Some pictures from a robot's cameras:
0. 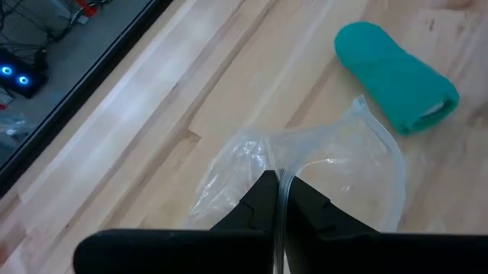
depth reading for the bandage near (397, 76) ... 19.4 cm
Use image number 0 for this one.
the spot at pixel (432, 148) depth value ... 19.0 cm
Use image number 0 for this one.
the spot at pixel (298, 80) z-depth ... 26.2 cm
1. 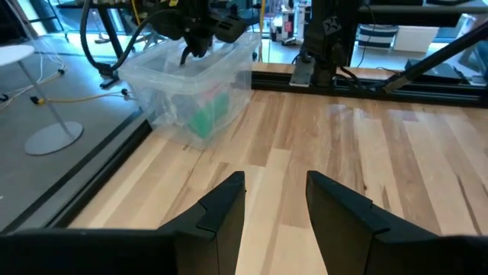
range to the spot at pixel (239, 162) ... 47.7 cm
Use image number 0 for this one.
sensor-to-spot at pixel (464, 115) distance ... 19.2 cm
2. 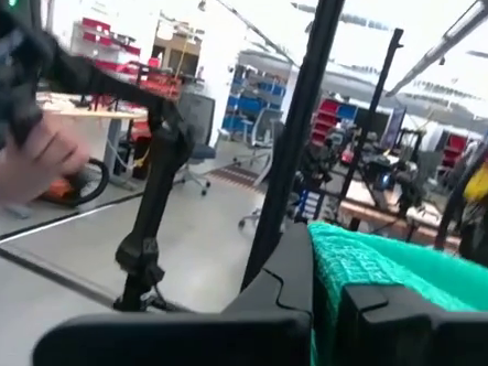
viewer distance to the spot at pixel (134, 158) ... 426.4 cm
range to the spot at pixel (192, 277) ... 259.9 cm
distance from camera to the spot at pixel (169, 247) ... 294.3 cm
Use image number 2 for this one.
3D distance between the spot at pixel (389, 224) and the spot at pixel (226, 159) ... 353.8 cm
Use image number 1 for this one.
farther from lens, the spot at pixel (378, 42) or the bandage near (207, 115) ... the spot at pixel (378, 42)
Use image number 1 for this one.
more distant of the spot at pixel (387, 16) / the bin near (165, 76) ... the spot at pixel (387, 16)
